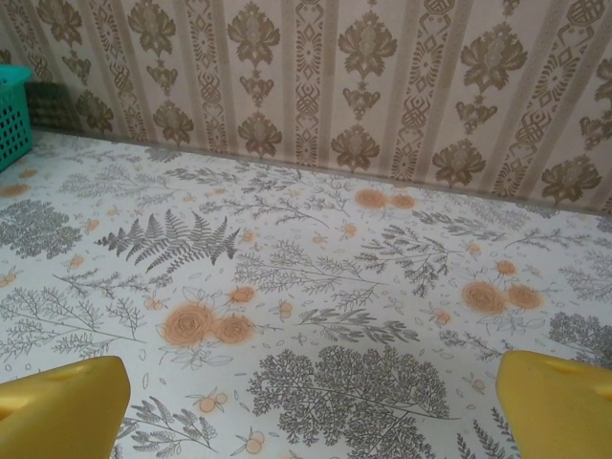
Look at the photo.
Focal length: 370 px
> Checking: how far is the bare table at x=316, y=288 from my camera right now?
37.0cm
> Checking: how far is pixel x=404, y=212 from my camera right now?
45.9cm
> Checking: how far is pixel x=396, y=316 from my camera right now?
34.6cm
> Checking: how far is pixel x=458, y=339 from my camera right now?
33.0cm
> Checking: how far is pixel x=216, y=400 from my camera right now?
28.6cm
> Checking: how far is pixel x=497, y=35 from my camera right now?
39.8cm
